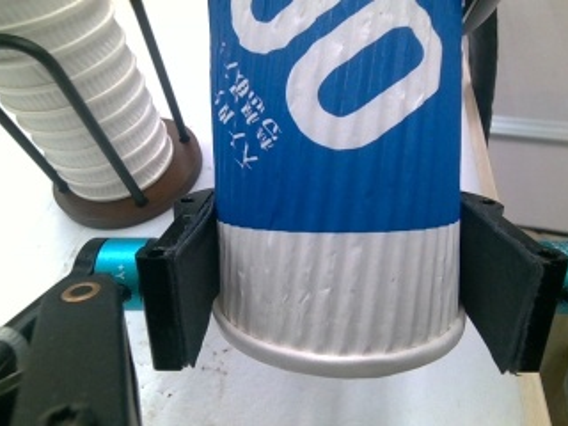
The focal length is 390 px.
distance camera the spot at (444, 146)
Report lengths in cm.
Approx. 7.5 centimetres
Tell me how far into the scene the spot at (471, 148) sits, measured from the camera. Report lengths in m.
Approx. 0.274 metres
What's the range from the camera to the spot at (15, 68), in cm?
Approx. 19.1 centimetres
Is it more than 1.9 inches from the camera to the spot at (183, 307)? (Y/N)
Y
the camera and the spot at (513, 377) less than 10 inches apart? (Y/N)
Y
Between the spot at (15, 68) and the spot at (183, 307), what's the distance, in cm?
Approx. 18.2 centimetres
